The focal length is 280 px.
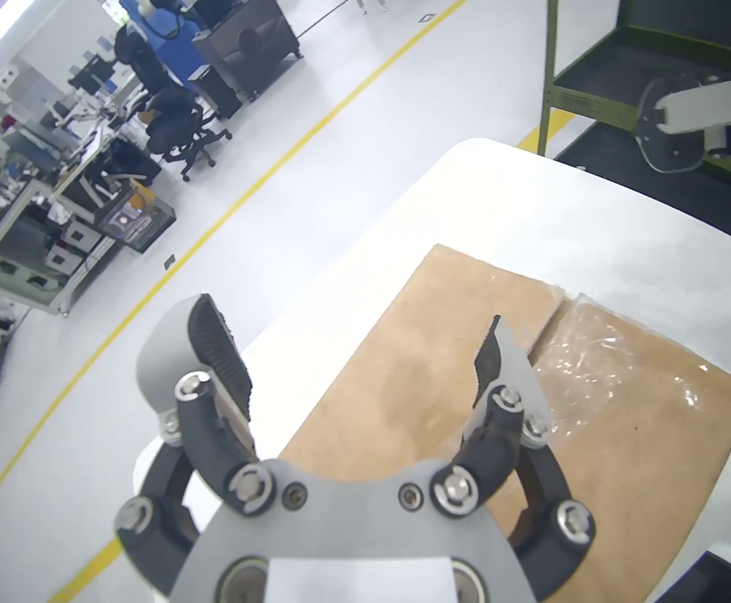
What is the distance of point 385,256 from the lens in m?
0.495

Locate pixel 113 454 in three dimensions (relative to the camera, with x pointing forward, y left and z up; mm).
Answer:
(1492, 1418, -880)

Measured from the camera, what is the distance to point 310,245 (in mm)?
1529

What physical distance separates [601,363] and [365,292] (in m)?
0.345

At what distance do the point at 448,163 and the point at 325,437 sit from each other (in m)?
0.522

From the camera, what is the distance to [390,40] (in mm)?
2141

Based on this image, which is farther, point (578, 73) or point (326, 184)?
point (326, 184)

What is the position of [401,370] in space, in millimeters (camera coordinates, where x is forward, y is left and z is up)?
(232, -39, -56)

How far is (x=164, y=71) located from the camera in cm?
219.3

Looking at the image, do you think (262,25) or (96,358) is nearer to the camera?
(96,358)

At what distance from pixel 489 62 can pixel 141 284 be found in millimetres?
2932

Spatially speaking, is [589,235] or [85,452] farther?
[85,452]

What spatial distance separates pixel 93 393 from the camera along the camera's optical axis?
1.831 m

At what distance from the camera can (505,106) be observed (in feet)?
4.449

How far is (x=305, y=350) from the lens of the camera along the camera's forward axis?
0.485 m

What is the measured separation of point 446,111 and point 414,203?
1.416 m

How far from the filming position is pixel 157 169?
3057mm

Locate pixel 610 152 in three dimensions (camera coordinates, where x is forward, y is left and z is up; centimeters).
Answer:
(85.8, -86.4, 51.8)

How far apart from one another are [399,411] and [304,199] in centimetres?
172.6

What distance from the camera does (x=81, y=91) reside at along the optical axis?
3270mm

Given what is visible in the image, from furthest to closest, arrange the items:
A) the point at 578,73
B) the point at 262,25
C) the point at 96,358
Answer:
1. the point at 262,25
2. the point at 96,358
3. the point at 578,73

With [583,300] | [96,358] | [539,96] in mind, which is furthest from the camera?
[96,358]

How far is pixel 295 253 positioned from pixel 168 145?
1872mm
